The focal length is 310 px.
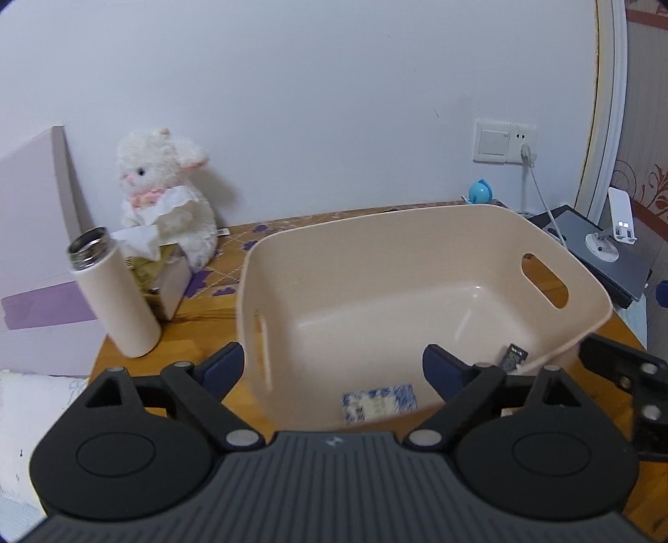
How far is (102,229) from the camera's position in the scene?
0.849 feet

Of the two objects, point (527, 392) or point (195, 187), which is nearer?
point (527, 392)

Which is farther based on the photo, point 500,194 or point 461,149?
point 500,194

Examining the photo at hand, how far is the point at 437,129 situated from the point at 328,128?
0.20 m

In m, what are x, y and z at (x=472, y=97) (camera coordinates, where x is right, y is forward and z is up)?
(0.256, 0.477, 0.327)

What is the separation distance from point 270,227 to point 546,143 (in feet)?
2.10

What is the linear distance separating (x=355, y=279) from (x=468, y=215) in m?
0.15

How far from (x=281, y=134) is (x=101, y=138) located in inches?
13.09

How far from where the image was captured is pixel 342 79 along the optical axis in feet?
1.43

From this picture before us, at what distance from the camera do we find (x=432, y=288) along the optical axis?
1.214ft

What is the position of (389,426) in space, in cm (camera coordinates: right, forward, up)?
(2.6, 13.9, -7.6)

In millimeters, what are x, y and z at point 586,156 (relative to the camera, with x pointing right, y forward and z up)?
(662, 583, 305)

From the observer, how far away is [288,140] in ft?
1.59

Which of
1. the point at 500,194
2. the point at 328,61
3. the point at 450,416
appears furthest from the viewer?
the point at 500,194

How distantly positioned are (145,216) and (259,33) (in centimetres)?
32.6

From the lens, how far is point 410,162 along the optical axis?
0.54 m

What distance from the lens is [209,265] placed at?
1.498 feet

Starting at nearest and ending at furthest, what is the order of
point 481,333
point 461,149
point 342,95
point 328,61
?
point 481,333 < point 328,61 < point 342,95 < point 461,149

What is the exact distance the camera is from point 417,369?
29.2 cm

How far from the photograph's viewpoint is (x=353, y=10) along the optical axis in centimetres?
36.1

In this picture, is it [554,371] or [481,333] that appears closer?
[554,371]

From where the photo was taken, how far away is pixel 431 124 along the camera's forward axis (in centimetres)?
50.3

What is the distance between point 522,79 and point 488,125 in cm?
13.7
